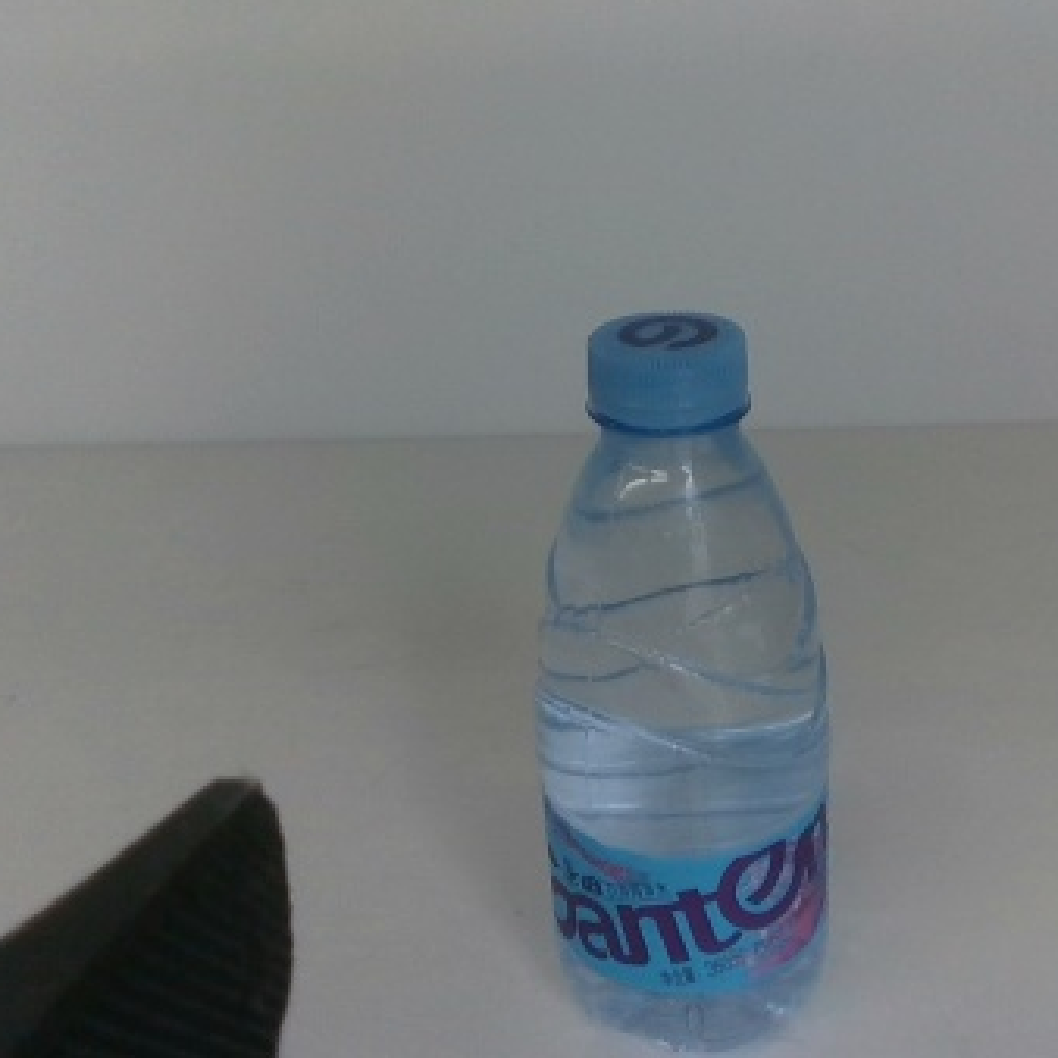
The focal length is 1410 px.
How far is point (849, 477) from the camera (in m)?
0.591
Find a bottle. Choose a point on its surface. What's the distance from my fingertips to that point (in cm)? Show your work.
Where the fingertips would meet: at (713, 871), depth ≈ 11.9 cm
Bottle: at (680, 652), depth ≈ 27.0 cm
Forward = object depth - fingertip depth = 27.0 - 11.9 = 15.1 cm
Right of the fingertips ≈ 0.2 cm
Down from the fingertips ≈ -0.1 cm
Distance = √(forward² + right² + down²) = √(15.1² + 0.2² + (-0.1)²) = 15.1 cm
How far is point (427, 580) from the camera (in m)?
0.527
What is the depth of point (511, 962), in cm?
34.8
